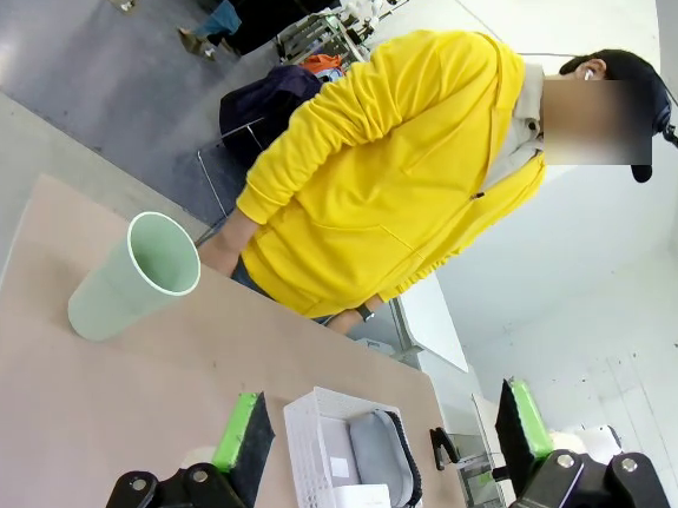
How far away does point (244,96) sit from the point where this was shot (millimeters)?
2267
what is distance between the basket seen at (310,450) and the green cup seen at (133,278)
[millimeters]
387
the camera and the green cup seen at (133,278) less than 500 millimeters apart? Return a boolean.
true
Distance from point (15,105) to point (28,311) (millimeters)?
1678
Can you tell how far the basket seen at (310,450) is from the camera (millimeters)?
588
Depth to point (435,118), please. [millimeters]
670
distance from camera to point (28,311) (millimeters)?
370
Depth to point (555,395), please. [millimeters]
3154
